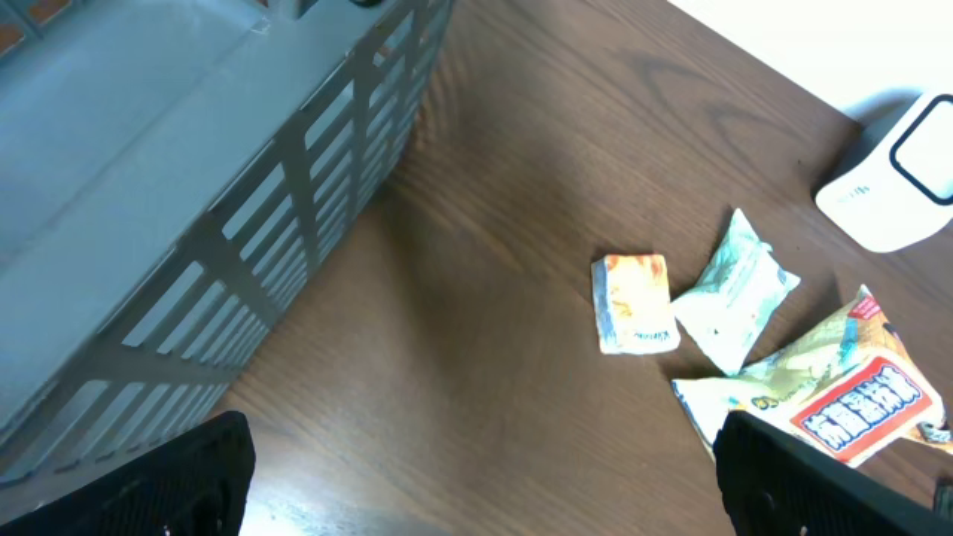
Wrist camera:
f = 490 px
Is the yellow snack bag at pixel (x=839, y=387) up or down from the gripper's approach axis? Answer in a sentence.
In the tool frame, the vertical direction toward the yellow snack bag at pixel (x=839, y=387) is down.
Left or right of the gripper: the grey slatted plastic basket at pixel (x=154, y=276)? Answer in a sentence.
To reach the grey slatted plastic basket at pixel (x=154, y=276), the hand has to go left.
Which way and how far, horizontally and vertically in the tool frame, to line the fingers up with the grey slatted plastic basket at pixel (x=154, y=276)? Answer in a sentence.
The sideways and vertical offset from the gripper's axis to the grey slatted plastic basket at pixel (x=154, y=276) is 2.3 inches to the left and 1.3 inches up.
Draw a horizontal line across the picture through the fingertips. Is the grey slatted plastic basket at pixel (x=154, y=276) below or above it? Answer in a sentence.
In the picture, the grey slatted plastic basket at pixel (x=154, y=276) is above the fingertips.
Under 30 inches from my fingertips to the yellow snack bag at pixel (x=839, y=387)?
yes
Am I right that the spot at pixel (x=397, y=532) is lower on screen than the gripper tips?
Yes.
